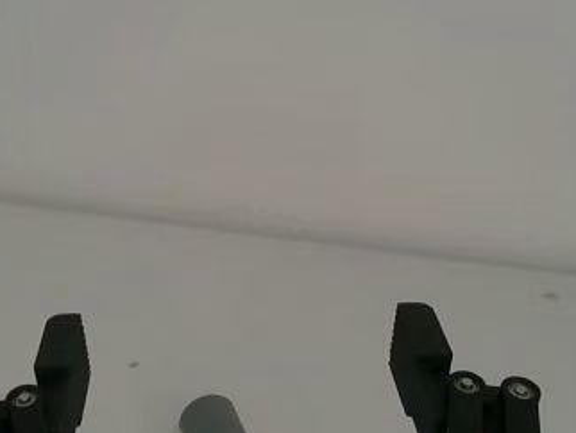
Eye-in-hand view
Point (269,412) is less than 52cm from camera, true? yes
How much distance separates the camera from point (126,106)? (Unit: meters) 0.458m
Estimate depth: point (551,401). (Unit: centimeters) 37.9cm
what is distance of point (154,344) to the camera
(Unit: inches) 14.9in
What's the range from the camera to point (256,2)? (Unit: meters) 0.417m
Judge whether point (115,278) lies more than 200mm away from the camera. yes
